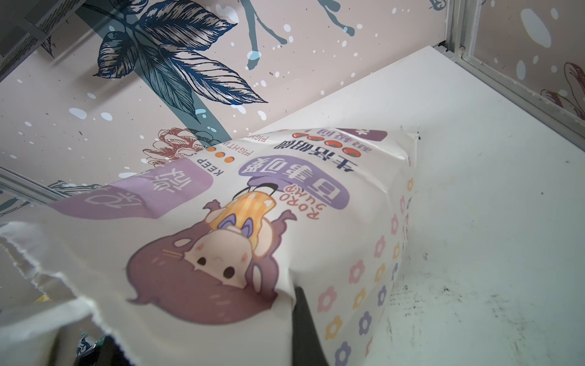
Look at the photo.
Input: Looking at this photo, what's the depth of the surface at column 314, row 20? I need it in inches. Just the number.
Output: 16.3
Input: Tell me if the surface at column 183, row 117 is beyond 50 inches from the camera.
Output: no
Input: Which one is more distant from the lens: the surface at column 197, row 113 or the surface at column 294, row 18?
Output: surface at column 197, row 113
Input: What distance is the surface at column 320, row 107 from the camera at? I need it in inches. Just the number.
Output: 19.1
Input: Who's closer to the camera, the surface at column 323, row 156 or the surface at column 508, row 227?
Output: surface at column 323, row 156
